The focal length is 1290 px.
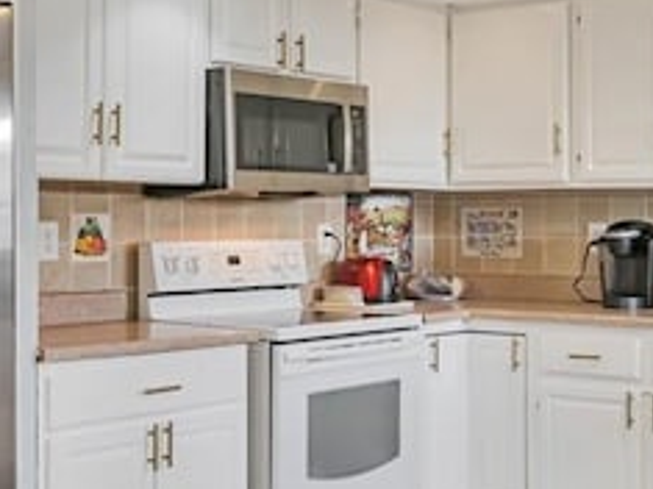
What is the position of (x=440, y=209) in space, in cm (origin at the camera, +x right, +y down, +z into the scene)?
(50, -15, 557)

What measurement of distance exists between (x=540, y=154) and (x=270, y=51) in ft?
3.93

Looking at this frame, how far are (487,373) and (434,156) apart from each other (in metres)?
0.95

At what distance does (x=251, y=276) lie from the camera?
4.61m

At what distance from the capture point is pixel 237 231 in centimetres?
465

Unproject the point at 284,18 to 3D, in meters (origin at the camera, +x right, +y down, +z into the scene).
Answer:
(-0.14, -0.77, 4.39)

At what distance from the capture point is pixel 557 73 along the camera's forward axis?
4.86 m

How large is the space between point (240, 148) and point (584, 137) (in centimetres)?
139

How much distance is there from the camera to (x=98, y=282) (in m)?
4.20

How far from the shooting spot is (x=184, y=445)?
12.0 ft

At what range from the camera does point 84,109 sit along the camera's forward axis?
3754 millimetres

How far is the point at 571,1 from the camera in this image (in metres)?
4.82

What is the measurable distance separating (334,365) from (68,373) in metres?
0.98

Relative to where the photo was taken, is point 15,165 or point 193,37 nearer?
point 15,165

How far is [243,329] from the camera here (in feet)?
12.8

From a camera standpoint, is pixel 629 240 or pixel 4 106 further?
pixel 629 240

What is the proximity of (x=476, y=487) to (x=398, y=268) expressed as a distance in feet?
3.52

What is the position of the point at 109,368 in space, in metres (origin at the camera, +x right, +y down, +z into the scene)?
(-0.57, 0.33, 3.46)

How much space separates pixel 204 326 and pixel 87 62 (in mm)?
872

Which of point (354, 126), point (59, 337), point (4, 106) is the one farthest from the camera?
point (354, 126)

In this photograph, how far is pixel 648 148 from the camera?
4606 millimetres

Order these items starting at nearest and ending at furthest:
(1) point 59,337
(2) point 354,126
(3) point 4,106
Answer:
(3) point 4,106
(1) point 59,337
(2) point 354,126
